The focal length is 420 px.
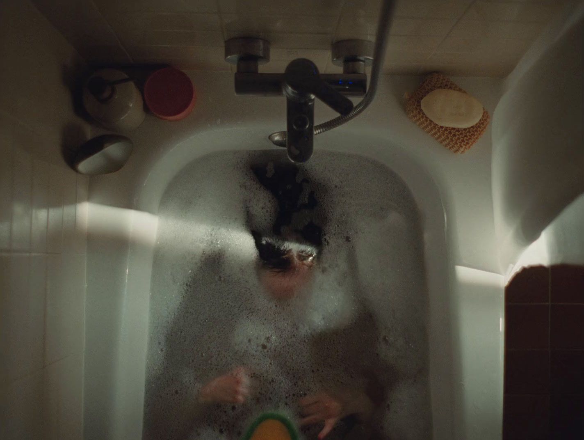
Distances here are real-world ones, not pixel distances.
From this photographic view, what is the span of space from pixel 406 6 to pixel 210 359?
2.95 ft

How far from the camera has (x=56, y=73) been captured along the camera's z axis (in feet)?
2.69

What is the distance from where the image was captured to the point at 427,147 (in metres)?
0.97

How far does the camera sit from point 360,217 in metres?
1.11

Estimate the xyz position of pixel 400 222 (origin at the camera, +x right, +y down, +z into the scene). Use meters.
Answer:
(0.29, 0.01, 1.10)

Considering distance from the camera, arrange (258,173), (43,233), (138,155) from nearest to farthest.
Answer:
(43,233)
(138,155)
(258,173)

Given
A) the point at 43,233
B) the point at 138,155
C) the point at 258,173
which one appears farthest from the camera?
the point at 258,173

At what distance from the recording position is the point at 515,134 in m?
0.87

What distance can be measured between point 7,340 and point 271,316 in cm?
58

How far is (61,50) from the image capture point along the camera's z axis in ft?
2.77

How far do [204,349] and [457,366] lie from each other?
0.60m

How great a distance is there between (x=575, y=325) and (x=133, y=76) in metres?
1.23

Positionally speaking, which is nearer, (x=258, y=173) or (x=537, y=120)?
(x=537, y=120)

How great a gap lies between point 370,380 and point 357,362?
2.1 inches

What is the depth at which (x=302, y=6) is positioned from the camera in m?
0.76

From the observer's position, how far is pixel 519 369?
102cm

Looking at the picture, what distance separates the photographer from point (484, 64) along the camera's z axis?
950 millimetres

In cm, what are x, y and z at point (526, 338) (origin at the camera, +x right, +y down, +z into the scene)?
(57, 29, 101)

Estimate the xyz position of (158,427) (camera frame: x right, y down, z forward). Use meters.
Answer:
(-0.32, 0.49, 0.98)

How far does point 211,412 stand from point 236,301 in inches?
10.8

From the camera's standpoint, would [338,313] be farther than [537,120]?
Yes

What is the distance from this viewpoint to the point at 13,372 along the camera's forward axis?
0.67 meters

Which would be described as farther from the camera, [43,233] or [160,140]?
[160,140]
